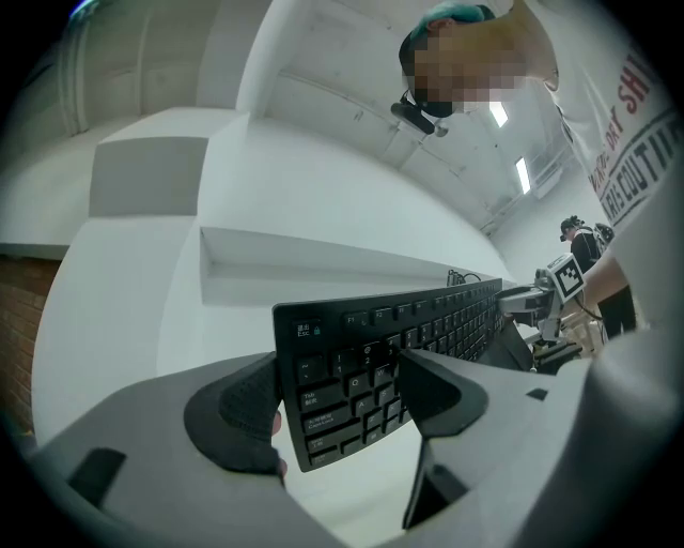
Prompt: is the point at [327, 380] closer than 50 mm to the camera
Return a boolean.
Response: False

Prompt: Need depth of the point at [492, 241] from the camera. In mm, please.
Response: 2077 mm.

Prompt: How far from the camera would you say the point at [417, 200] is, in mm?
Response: 1069 mm.

